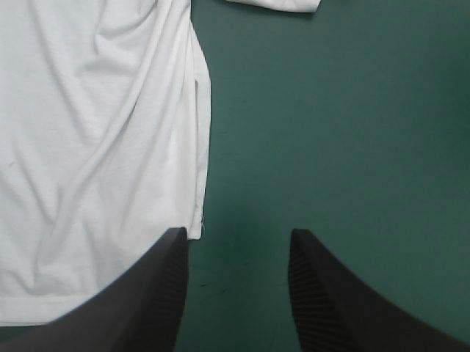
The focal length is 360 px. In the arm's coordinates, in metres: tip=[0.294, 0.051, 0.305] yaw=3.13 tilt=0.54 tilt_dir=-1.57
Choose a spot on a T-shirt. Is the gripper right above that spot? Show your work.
T-shirt: at (89, 132)
Going straight down, the gripper lands at: (234, 234)
Gap right in the image ≈ -0.141 m
Gap up in the image ≈ 0.094 m
Image right, in the arm's axes = (cos(yaw), sin(yaw)) = (cos(3.13), sin(3.13)) = (-1.000, 0.012)
Image up, in the arm's axes = (-sin(yaw), cos(yaw)) = (-0.012, -1.000)
Move = gap right * image right + gap up * image up = -0.141 * (-1.000, 0.012) + 0.094 * (-0.012, -1.000) = (0.140, -0.096) m
New position = tip + move = (0.294, 0.051) + (0.140, -0.096) = (0.434, -0.045) m
Length of the move = sqrt(0.140^2 + (-0.096)^2) = 0.170 m
Lined up (within 0.02 m)? 0.170 >= 0.02, so no
